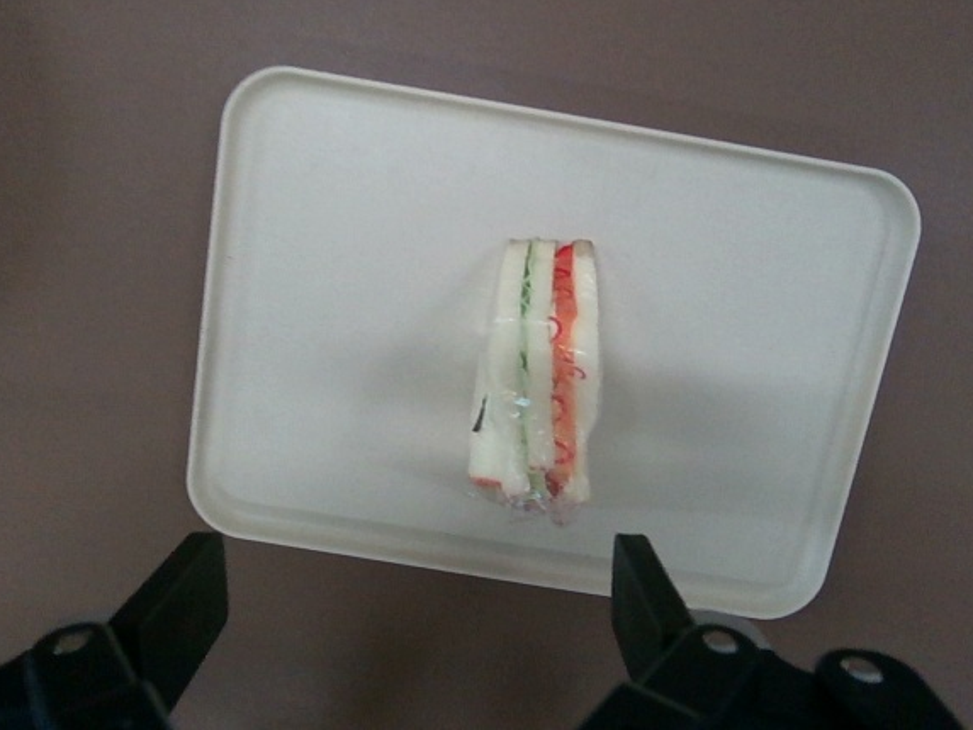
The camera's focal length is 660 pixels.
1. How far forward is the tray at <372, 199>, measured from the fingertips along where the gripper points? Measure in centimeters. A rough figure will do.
21 centimeters.
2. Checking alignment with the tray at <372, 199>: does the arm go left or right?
Left.
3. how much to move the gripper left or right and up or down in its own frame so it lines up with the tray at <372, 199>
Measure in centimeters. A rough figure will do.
Left: 4 centimeters, up: 9 centimeters.
